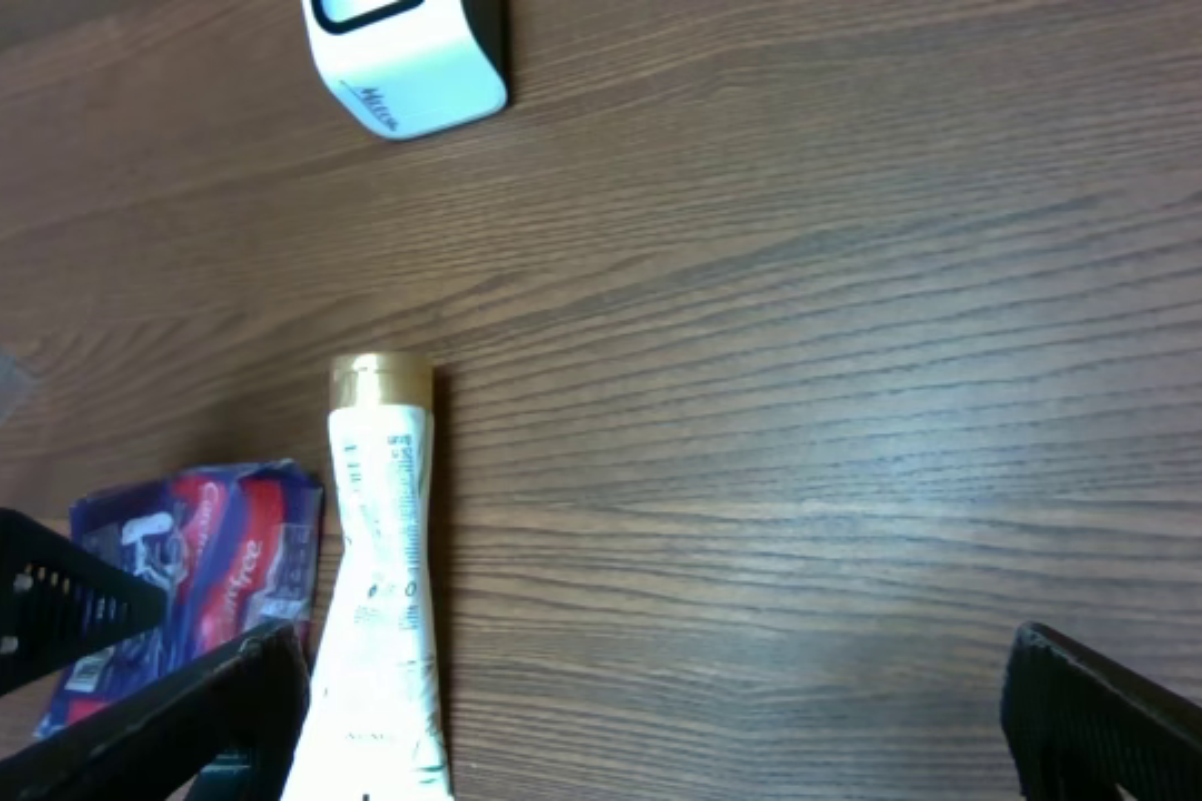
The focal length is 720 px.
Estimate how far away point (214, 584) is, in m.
0.324
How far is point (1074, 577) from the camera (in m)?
0.265
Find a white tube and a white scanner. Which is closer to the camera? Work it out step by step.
White tube: pixel (372, 735), depth: about 30.9 cm
White scanner: pixel (412, 52), depth: about 35.2 cm
Compare the depths: 30.9 < 35.2
Answer: white tube
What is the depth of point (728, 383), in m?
0.323
